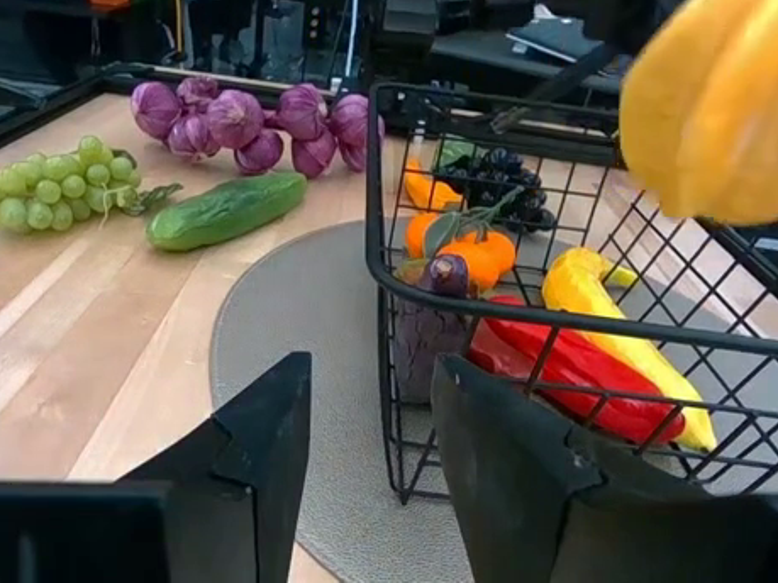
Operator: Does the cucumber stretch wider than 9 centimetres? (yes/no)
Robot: no
